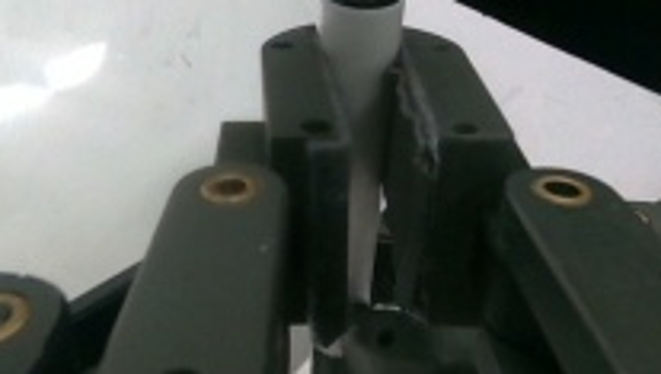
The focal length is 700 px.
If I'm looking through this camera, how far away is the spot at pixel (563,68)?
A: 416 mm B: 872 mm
A
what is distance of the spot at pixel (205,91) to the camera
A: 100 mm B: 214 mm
B
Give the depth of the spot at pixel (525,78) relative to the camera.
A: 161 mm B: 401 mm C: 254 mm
B
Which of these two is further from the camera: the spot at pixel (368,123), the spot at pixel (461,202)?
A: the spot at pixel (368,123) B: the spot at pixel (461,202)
A
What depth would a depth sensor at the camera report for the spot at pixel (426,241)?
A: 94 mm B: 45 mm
A
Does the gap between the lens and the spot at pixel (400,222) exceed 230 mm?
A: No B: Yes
A
